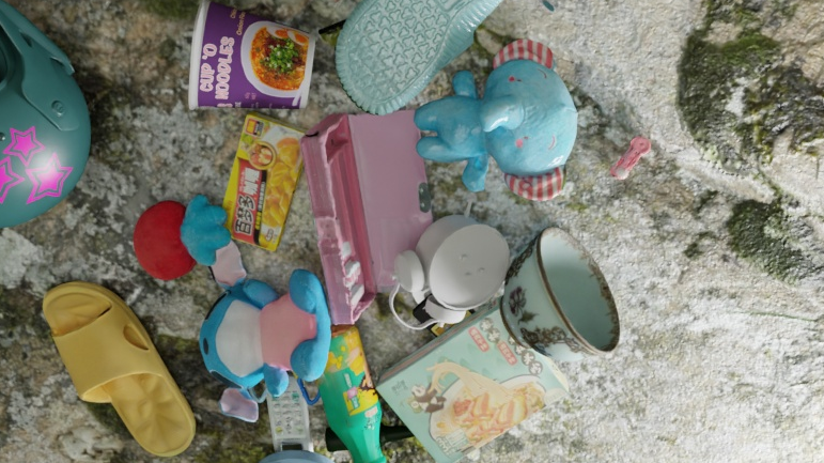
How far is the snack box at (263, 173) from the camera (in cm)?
115.1
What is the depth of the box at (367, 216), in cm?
111.8
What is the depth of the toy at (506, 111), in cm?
107.1
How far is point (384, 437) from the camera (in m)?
1.248
